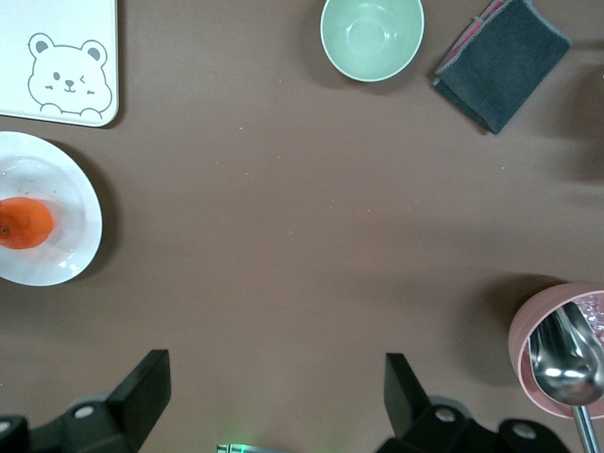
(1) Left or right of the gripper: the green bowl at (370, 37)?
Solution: right
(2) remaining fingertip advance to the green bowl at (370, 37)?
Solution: 33.2 centimetres
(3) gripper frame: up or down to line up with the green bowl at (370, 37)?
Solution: up
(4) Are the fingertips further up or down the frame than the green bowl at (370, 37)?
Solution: down
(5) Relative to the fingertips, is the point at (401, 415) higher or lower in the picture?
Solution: lower
